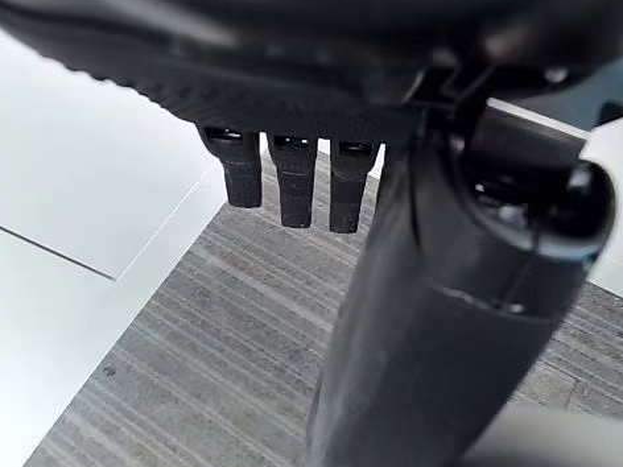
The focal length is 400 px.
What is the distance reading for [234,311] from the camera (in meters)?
0.70

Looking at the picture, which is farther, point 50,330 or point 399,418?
point 50,330

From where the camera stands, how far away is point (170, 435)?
2.129 feet

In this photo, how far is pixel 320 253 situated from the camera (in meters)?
0.71

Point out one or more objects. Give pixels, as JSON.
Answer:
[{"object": "grey striped floor", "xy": [164, 424]}]

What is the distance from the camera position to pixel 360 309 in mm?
67

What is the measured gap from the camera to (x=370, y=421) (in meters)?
0.07

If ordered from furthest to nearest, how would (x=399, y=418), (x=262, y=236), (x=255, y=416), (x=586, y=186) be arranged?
(x=262, y=236) > (x=255, y=416) > (x=399, y=418) > (x=586, y=186)

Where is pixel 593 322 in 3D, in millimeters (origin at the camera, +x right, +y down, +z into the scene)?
(441, 140, 568)

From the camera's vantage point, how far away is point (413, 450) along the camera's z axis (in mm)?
75

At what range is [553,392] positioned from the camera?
21.46 inches

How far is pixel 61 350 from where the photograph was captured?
2.086ft

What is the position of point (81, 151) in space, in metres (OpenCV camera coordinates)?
(-0.260, -0.094, 0.500)

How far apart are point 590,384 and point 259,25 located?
0.69 m

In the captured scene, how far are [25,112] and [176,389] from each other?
445 mm

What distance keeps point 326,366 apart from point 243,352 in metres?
0.62

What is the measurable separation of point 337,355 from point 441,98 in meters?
0.05
